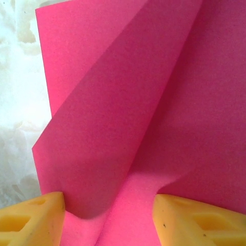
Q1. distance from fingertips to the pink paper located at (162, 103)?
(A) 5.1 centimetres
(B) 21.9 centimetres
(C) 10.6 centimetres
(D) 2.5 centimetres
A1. A

